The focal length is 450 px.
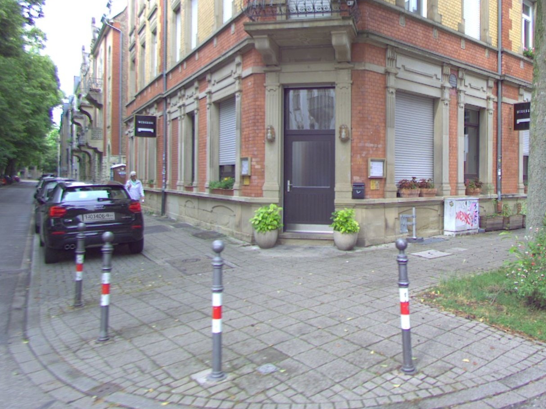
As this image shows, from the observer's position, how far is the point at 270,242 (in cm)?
933

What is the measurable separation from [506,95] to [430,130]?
3.46 metres

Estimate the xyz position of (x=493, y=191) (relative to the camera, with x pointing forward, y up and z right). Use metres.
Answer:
(12.15, 0.33, 6.29)

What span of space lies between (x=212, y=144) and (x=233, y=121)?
1.32m

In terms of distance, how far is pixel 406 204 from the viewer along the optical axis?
9.97m

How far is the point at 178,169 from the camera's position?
1532 cm

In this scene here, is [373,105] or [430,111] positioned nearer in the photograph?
[373,105]

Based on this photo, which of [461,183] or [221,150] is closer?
[461,183]

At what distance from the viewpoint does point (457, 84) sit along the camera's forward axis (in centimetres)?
1102

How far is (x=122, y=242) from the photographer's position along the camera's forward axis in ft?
32.2

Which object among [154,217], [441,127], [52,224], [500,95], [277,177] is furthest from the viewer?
[154,217]

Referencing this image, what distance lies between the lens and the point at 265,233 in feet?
30.3

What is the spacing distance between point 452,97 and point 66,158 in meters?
74.4

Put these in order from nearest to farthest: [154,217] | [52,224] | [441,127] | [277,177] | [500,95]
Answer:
[52,224] < [277,177] < [441,127] < [500,95] < [154,217]

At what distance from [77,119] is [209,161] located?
41.5m

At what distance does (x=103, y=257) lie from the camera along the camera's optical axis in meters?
9.53

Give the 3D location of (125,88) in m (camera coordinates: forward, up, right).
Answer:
(24.85, 6.04, -7.86)

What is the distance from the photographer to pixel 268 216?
366 inches

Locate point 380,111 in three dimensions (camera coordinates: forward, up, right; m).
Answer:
(9.36, 1.93, 2.31)

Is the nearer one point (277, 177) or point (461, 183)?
point (277, 177)

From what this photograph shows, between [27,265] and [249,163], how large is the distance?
454 centimetres

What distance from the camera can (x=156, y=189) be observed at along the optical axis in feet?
57.2

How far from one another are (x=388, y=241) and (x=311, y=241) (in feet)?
5.56
